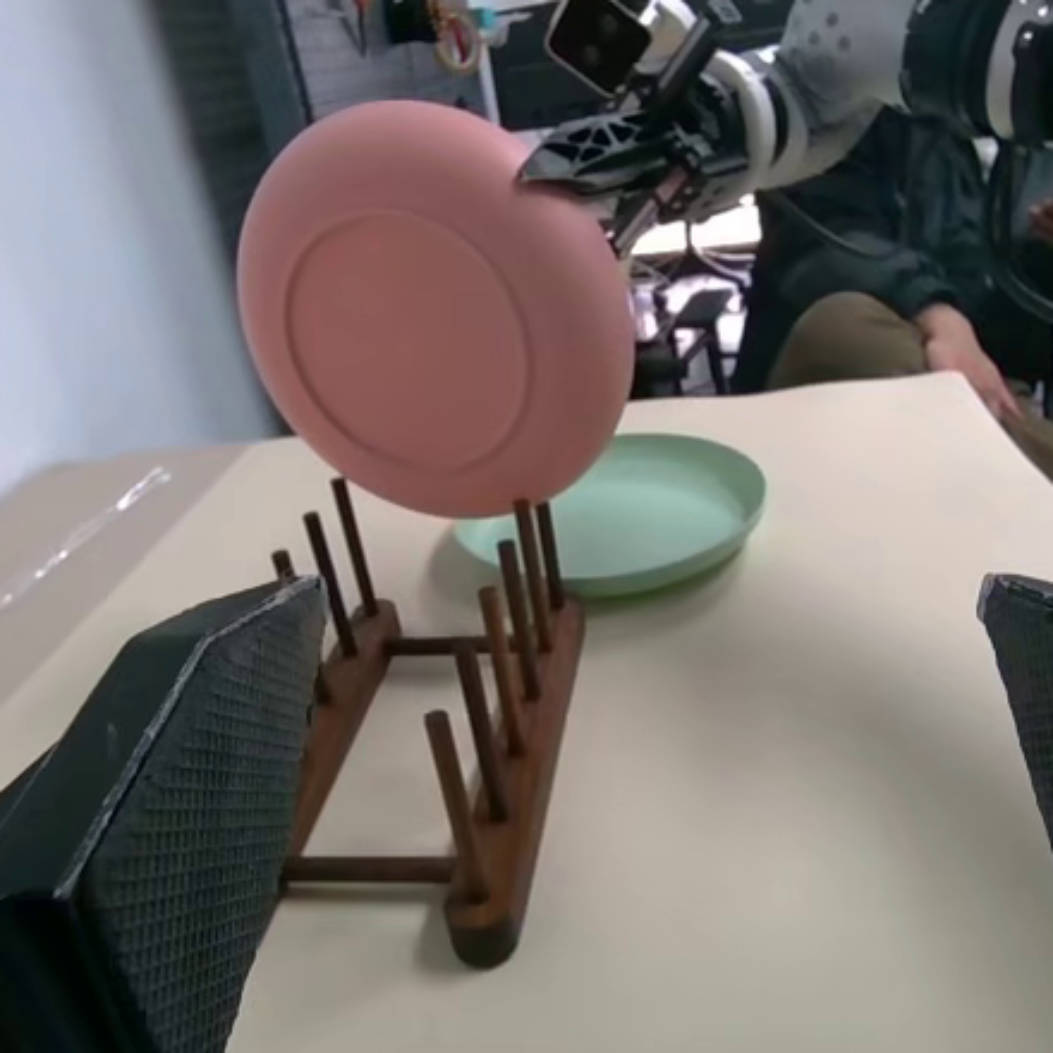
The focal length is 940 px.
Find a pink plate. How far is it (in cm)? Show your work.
Location: (436, 307)
Opposite edges: (278, 156), (588, 466)
Apparent size = sqrt((588 - 278)^2 + (466 - 156)^2) = 438 px
True size: about 17.6 cm
Distance = focal length * true size / apparent size = 940 * 17.6 / 438 = 37.8 cm
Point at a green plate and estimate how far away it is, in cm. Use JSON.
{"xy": [666, 508], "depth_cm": 58.0}
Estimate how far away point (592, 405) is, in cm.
38.1
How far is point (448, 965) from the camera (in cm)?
31.3
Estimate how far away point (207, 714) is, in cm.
7.4
